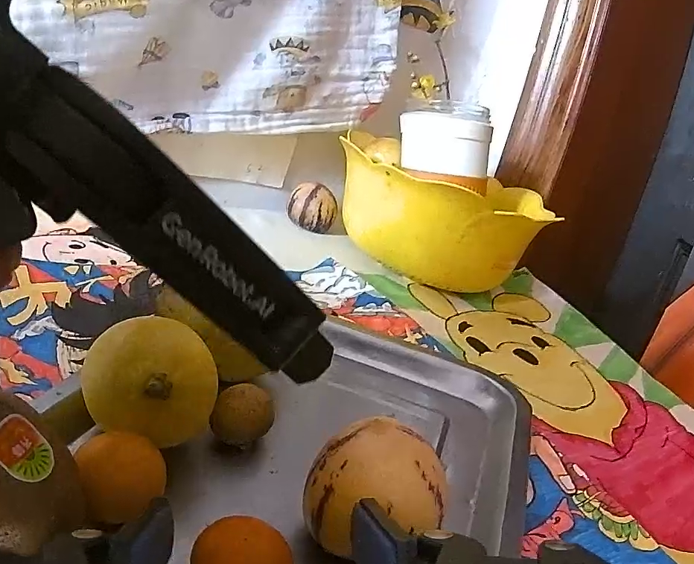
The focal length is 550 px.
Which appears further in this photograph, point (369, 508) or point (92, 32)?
point (92, 32)

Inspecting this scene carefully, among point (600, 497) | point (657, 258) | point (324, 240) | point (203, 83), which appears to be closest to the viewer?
point (600, 497)

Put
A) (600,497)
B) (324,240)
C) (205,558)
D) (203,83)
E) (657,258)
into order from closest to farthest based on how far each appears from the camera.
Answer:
(205,558), (600,497), (203,83), (324,240), (657,258)

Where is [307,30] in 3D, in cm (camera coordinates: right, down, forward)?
(-2.8, -23.1, 47.5)

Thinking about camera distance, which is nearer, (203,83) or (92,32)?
(92,32)

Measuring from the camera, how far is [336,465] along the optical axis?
0.178m

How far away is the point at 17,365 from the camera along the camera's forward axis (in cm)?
23.3

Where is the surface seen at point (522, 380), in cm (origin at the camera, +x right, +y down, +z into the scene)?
(13.1, 6.8, 39.4)

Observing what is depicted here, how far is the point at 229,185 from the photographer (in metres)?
0.540

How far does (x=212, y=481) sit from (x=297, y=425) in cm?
5.8

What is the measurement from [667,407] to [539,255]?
24.7cm

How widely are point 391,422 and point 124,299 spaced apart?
0.204 m

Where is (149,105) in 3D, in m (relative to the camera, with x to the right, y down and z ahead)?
(-0.162, -0.157, 0.442)

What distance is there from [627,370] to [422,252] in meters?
0.218

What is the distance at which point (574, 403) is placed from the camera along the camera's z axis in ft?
1.268

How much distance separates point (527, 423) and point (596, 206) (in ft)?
1.511

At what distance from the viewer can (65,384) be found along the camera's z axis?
217 millimetres

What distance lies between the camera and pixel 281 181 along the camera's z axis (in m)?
0.568

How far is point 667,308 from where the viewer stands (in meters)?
0.663

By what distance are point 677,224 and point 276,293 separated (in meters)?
0.704

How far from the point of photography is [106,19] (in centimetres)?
36.2

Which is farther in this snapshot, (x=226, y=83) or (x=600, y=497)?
(x=226, y=83)

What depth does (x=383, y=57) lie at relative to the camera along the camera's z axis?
527mm
